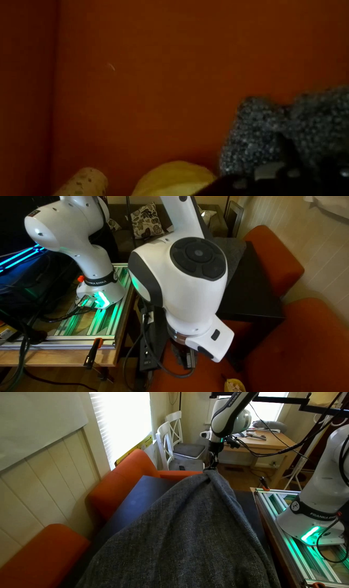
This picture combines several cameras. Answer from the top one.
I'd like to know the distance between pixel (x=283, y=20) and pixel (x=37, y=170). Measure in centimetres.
42.1 cm.
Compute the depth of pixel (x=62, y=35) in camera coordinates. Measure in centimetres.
57.2 cm.
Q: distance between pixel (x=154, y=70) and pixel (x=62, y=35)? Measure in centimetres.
13.6 cm.
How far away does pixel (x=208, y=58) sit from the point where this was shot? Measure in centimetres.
55.7 cm.
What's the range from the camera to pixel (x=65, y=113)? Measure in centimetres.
60.9 cm.
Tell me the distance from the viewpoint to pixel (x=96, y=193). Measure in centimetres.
61.4 cm.
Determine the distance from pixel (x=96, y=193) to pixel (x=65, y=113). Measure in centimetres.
13.3 cm.
